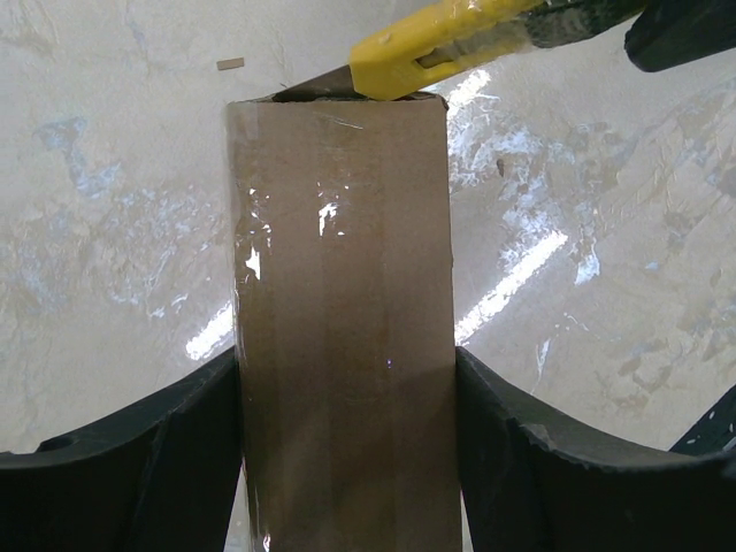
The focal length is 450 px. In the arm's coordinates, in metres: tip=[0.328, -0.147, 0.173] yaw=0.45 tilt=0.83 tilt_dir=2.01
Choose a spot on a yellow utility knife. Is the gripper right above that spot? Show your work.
Yellow utility knife: at (451, 37)
Spot straight below the gripper: (350, 353)
Gap right in the image ≈ 0.023 m
Gap up in the image ≈ 0.078 m
Image right, in the arm's axes = (cos(yaw), sin(yaw)) = (cos(0.45), sin(0.45)) = (0.900, 0.435)
Image up, in the arm's axes = (-sin(yaw), cos(yaw)) = (-0.435, 0.900)
Move = gap right * image right + gap up * image up = 0.023 * (0.900, 0.435) + 0.078 * (-0.435, 0.900) = (-0.013, 0.080) m
Goal = tip + move = (0.328, -0.147) + (-0.013, 0.080) = (0.315, -0.067) m
Length of the move = sqrt((-0.013)^2 + 0.080^2) = 0.081 m
Lined up (within 0.02 m)? 0.081 >= 0.02, so no
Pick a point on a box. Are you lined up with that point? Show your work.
Box: at (340, 198)
Spot straight below the gripper: (350, 353)
Gap right in the image ≈ -0.001 m
Gap up in the image ≈ 0.046 m
Image right, in the arm's axes = (cos(yaw), sin(yaw)) = (cos(0.45), sin(0.45)) = (0.900, 0.435)
Image up, in the arm's axes = (-sin(yaw), cos(yaw)) = (-0.435, 0.900)
Move = gap right * image right + gap up * image up = -0.001 * (0.900, 0.435) + 0.046 * (-0.435, 0.900) = (-0.021, 0.041) m
Goal = tip + move = (0.328, -0.147) + (-0.021, 0.041) = (0.307, -0.106) m
Length of the move = sqrt((-0.021)^2 + 0.041^2) = 0.046 m
Lined up (within 0.02 m)? 0.046 >= 0.02, so no
